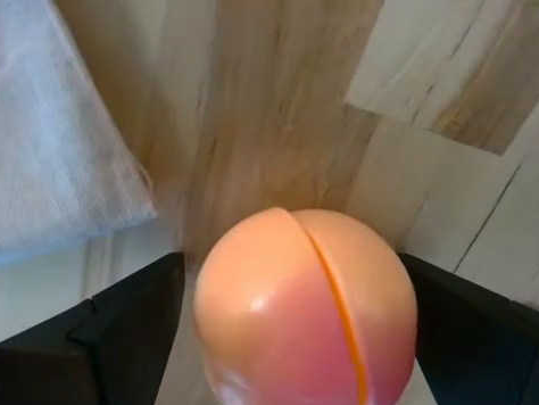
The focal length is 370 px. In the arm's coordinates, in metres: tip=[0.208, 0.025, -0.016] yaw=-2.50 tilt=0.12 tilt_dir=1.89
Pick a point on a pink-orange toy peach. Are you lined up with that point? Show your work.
Pink-orange toy peach: pixel (306, 302)
Spot straight below the gripper: (296, 274)
Gap right in the image ≈ 0.001 m
Gap up in the image ≈ 0.016 m (measured in the arm's xy plane; from this camera angle, the point appears below the landing spot)
Image right, in the arm's axes = (cos(yaw), sin(yaw)) = (cos(-2.50), sin(-2.50)) = (-0.801, -0.598)
Image up, in the arm's axes = (-sin(yaw), cos(yaw)) = (0.598, -0.801)
Move = gap right × image right + gap up × image up = 0.001 × (-0.801, -0.598) + 0.016 × (0.598, -0.801) = (0.009, -0.013) m
Target = tip + move = (0.208, 0.025) + (0.009, -0.013) = (0.217, 0.012) m
Length of the move = √(0.009² + (-0.013)²) = 0.016 m
Lined up (within 0.02 m)? 0.016 < 0.02, so yes
